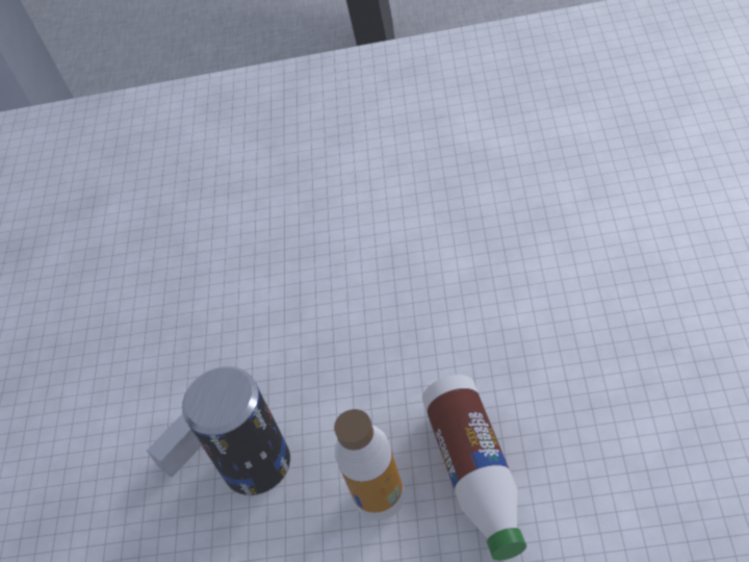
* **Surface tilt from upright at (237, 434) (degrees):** 0 deg
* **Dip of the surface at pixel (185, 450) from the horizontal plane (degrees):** 90 deg
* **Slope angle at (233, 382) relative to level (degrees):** 0 deg
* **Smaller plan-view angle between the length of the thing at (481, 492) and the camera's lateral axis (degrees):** 75 deg
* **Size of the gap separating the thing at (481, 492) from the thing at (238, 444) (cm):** 13.1 centimeters
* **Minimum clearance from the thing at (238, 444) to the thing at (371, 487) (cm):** 6.7 centimeters
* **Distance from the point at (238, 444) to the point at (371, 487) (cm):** 11.7 centimeters
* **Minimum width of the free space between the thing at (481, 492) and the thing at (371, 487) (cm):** 4.0 centimeters
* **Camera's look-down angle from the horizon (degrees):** 50 deg
